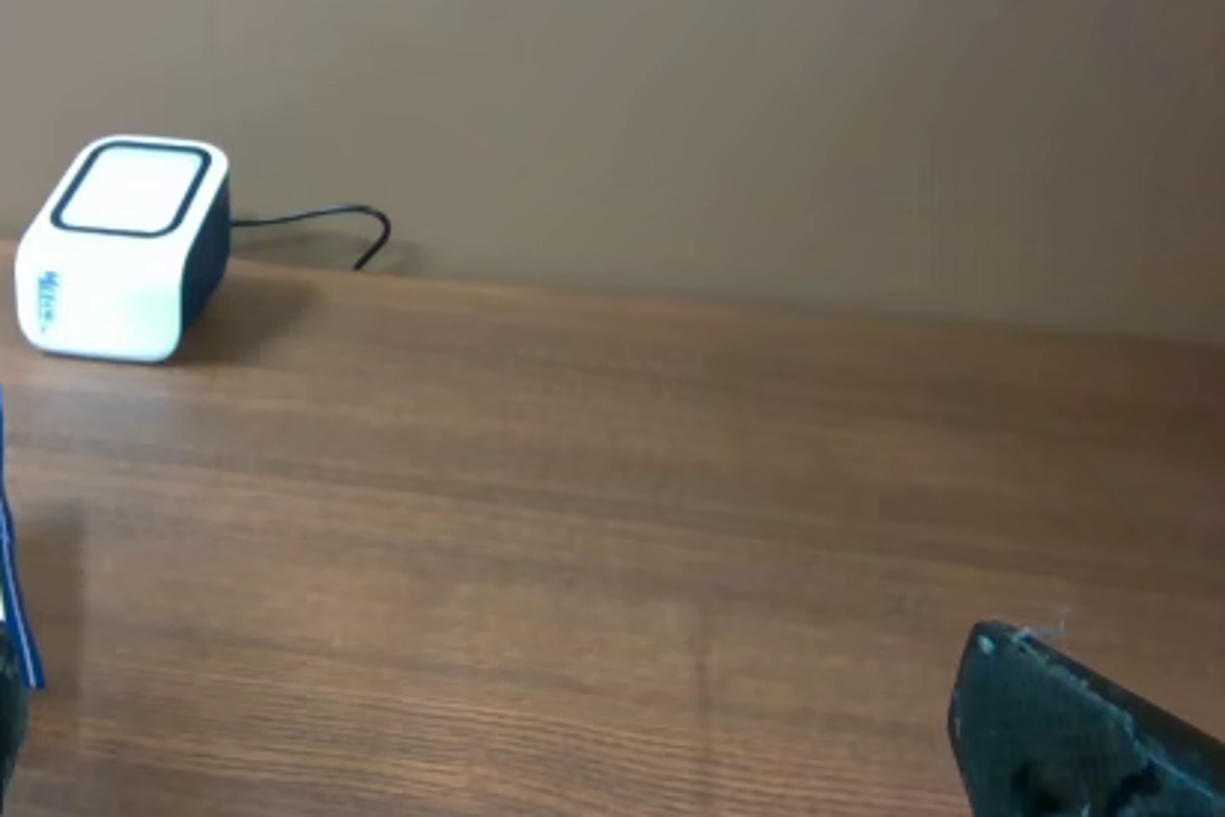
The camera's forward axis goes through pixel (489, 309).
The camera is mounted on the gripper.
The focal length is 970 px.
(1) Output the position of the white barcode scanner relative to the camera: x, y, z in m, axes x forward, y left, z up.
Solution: (0.493, 0.186, 0.028)
